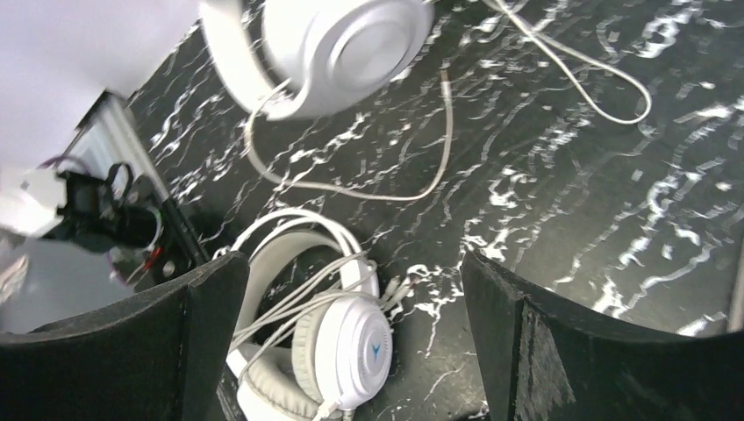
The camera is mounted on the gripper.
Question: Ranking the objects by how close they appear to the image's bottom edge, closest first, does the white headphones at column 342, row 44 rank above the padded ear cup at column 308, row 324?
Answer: no

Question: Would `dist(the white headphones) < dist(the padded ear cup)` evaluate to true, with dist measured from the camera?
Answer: yes

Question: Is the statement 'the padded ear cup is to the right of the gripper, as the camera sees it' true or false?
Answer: false

